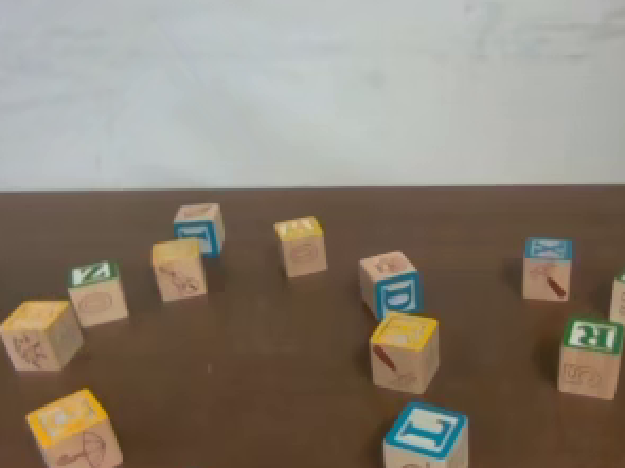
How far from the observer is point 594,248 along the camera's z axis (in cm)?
50.1

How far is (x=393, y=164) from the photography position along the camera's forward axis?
64.4 cm

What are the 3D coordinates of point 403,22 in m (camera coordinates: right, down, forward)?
(0.079, -0.178, 0.582)

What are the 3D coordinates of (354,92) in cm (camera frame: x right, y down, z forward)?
(4.0, -12.5, 61.8)

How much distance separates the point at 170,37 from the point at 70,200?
0.188 m

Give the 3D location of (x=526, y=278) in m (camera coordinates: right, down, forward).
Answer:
(0.144, 0.030, 0.446)

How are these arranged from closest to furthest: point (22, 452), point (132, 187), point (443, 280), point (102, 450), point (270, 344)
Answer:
point (102, 450) → point (22, 452) → point (270, 344) → point (443, 280) → point (132, 187)

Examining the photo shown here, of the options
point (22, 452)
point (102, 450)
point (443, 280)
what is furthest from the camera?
point (443, 280)

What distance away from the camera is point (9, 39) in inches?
26.05

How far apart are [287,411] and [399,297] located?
108 mm

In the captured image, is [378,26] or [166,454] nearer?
[166,454]

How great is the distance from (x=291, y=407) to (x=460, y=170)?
0.332 metres

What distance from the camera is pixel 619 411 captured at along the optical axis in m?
0.337

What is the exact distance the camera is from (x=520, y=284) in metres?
0.465

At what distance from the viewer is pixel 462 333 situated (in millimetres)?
421

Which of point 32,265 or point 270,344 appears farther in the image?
point 32,265

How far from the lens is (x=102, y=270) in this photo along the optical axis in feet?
1.600

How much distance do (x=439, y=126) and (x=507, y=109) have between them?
0.062 metres

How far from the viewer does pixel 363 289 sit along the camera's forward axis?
18.06 inches

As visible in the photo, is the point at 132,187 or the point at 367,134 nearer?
the point at 367,134

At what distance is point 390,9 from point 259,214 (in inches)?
8.23

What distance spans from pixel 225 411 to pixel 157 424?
36 millimetres

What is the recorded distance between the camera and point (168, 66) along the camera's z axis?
644 millimetres
